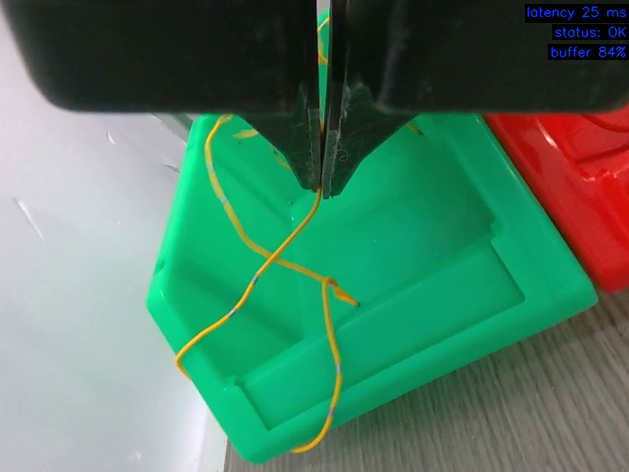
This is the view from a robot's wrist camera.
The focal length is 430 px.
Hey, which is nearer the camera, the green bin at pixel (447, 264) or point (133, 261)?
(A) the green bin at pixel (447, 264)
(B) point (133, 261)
A
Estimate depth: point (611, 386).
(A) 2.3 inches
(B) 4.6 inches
B
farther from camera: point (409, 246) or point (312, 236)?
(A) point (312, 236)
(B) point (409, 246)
A
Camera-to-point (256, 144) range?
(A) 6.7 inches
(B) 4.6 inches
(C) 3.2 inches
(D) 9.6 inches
D
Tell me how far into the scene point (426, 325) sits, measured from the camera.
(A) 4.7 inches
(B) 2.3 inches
A
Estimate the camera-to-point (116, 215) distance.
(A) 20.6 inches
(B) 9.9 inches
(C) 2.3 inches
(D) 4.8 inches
B
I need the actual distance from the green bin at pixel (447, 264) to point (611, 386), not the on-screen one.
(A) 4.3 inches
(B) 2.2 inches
B
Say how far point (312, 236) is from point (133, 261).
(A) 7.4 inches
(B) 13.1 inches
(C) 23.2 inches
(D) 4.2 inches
D
